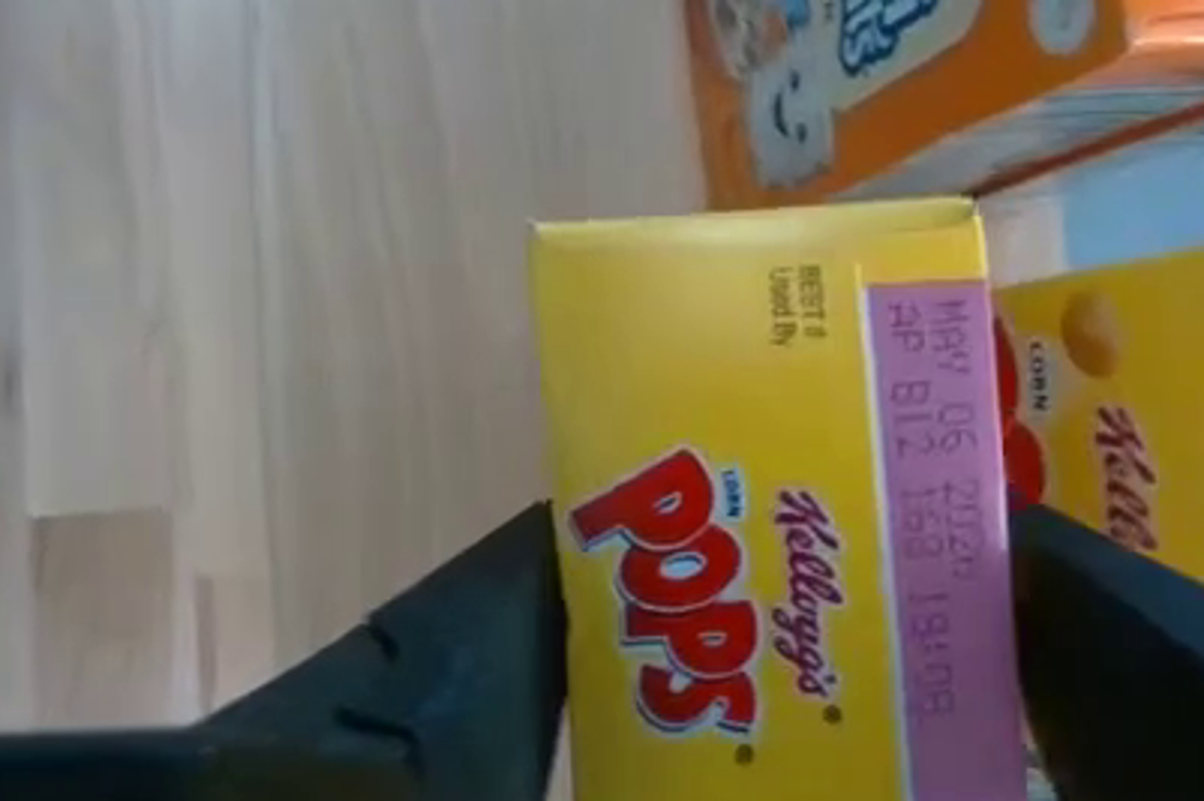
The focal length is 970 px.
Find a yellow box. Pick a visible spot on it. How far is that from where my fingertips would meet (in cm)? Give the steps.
Where the fingertips would meet: at (800, 539), depth: about 10.9 cm
Yellow box: at (764, 580), depth: about 8.6 cm
Forward = object depth - fingertip depth = 8.6 - 10.9 = -2.3 cm
Right of the fingertips: about -0.5 cm
Down from the fingertips: about 0.0 cm
Straight-line distance = sqrt(forward^2 + right^2 + down^2) = sqrt((-2.3)^2 + (-0.5)^2 + 0.0^2) = 2.4 cm
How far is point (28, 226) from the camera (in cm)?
29.6
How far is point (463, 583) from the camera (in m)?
0.08
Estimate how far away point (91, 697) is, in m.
0.29
